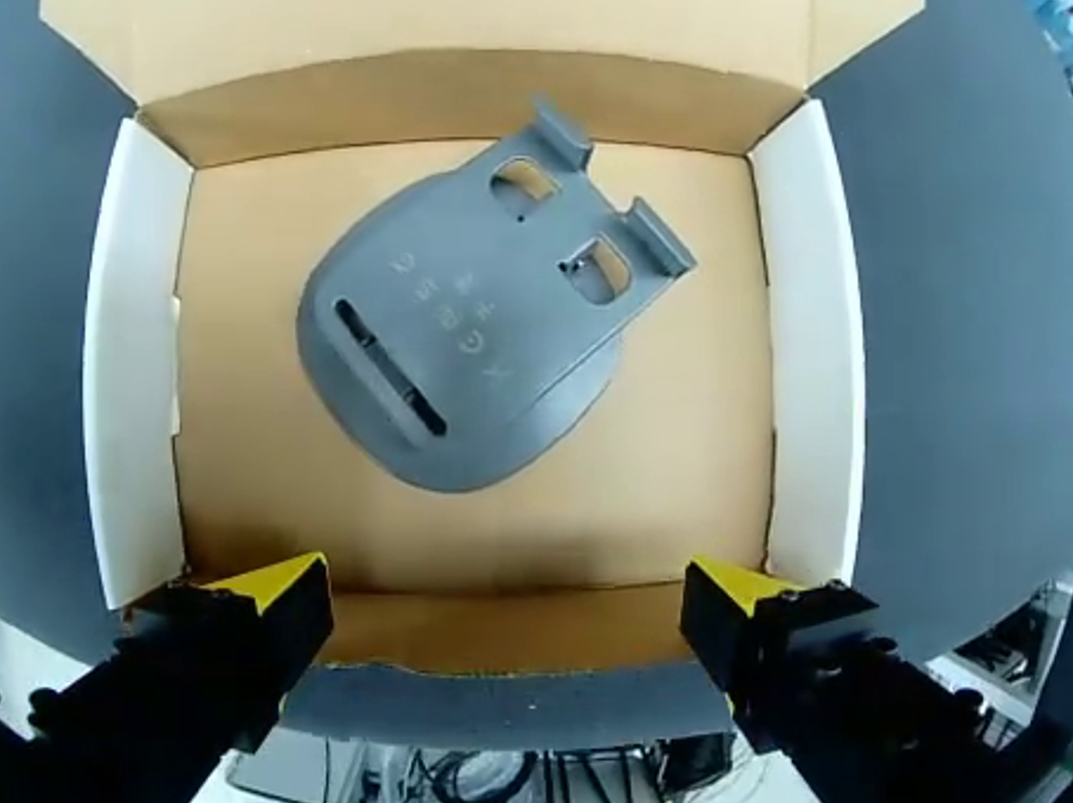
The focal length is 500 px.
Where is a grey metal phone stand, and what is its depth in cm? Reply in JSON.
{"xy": [478, 315], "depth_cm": 11.6}
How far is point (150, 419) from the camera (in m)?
0.128
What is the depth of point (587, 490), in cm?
13.6
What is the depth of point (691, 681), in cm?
13.8
